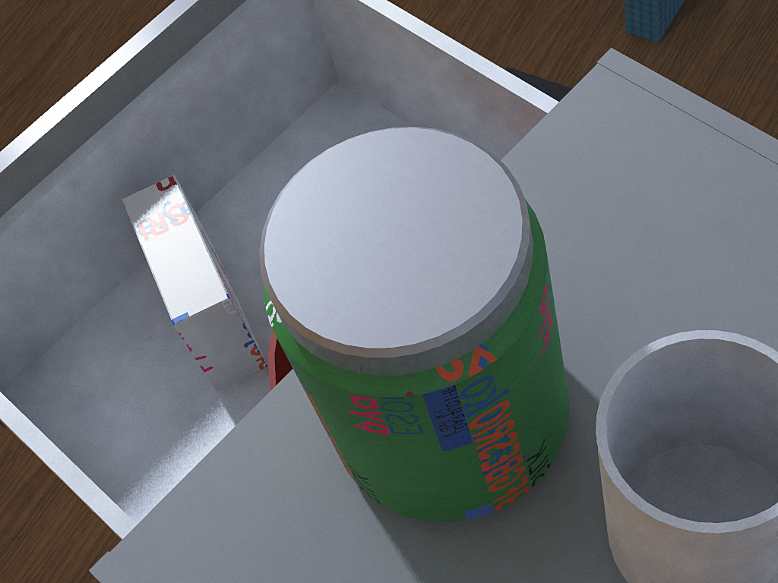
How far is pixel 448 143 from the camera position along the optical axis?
1.332 ft

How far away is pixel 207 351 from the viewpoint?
63.7cm

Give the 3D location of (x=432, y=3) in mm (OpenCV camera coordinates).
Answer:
(74, -489, 2253)

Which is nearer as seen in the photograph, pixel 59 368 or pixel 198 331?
pixel 198 331

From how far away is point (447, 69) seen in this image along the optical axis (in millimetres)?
648

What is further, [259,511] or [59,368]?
[59,368]

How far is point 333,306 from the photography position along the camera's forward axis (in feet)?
1.26

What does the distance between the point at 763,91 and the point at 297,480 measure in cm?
169.7

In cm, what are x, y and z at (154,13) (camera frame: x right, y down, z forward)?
(-41.6, -49.5, 236.2)

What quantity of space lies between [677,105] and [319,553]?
0.777 feet

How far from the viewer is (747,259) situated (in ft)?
1.68

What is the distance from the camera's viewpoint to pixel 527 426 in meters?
0.43

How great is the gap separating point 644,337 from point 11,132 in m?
1.95

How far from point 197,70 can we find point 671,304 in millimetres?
284

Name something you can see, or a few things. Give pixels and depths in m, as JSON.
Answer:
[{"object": "jar", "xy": [420, 319], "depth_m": 0.376}]

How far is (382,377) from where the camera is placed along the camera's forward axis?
0.39 meters

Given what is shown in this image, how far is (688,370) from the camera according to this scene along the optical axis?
424 millimetres

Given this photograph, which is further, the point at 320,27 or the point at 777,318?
the point at 320,27
